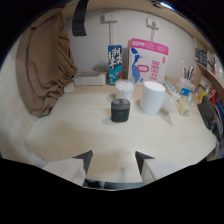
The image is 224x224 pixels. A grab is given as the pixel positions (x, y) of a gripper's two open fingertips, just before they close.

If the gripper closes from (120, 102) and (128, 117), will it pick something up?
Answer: Yes

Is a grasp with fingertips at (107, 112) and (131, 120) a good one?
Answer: No

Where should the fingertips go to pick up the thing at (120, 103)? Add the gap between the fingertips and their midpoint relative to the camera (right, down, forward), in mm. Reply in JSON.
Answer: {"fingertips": [[106, 110], [133, 108]], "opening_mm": 84, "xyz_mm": [25, -9, 260]}

